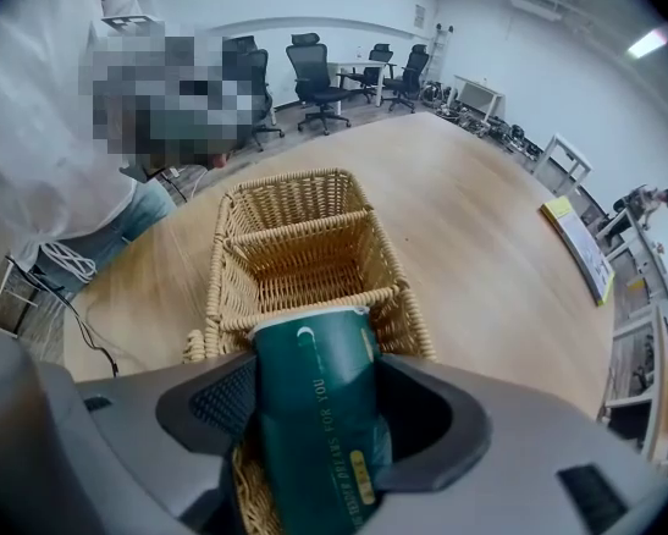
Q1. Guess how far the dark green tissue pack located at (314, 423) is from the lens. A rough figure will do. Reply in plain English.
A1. Roughly 7 centimeters from the viewpoint.

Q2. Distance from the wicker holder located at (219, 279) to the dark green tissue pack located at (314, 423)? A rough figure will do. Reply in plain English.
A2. 11 centimeters or so.

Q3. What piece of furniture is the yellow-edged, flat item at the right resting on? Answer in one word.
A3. Table

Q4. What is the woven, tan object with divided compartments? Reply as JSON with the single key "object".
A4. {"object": "wicker basket"}

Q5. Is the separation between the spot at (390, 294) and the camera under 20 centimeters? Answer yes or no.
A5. Yes

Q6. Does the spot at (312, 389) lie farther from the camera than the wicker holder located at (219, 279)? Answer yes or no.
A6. No

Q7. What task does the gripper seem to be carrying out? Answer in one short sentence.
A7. The gripper seems to be putting a green package into a basket or taking it out.

